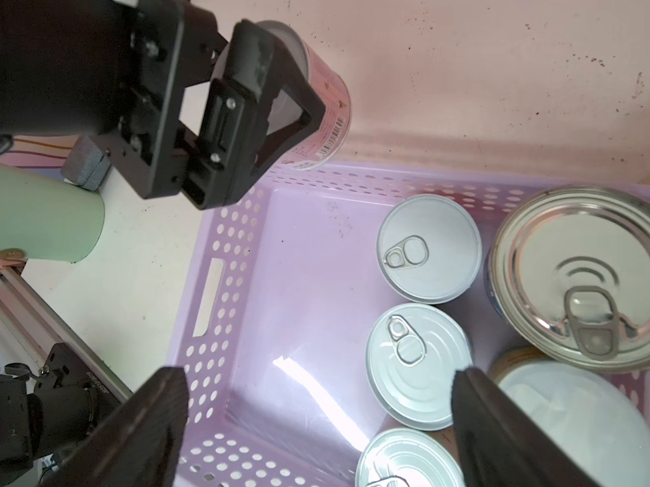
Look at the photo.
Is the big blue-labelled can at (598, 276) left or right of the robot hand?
Right.

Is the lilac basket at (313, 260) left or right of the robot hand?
Left.

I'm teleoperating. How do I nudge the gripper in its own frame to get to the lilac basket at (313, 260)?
14mm left; 124mm down; 222mm forward.

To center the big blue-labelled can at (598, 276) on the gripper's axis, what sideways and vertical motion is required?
138mm right; 23mm down.

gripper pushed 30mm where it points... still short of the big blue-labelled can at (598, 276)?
Yes.

